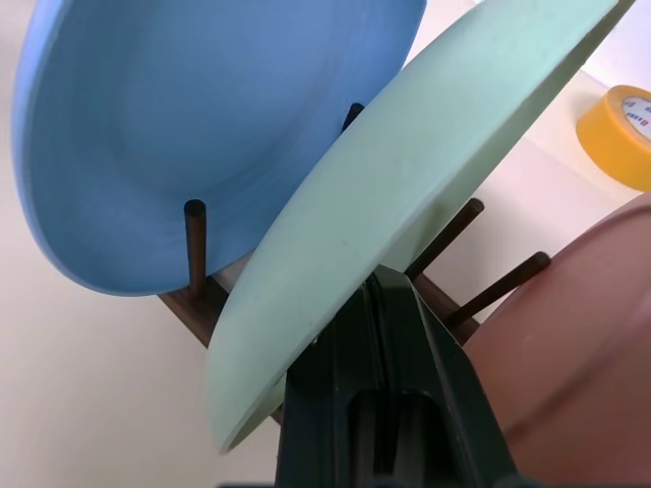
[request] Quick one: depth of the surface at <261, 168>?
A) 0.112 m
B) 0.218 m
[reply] B) 0.218 m
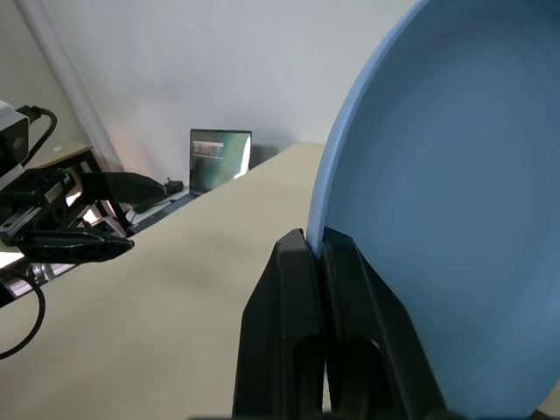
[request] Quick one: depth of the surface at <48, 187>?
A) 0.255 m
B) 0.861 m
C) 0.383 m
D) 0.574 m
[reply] A) 0.255 m
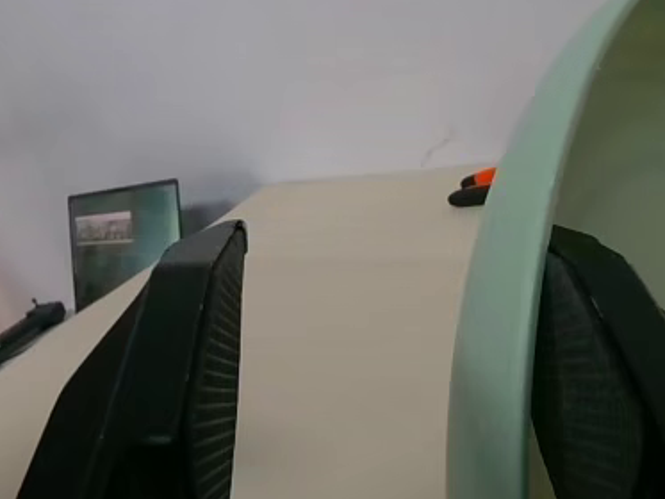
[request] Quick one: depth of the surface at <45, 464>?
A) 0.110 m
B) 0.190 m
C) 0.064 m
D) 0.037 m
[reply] C) 0.064 m
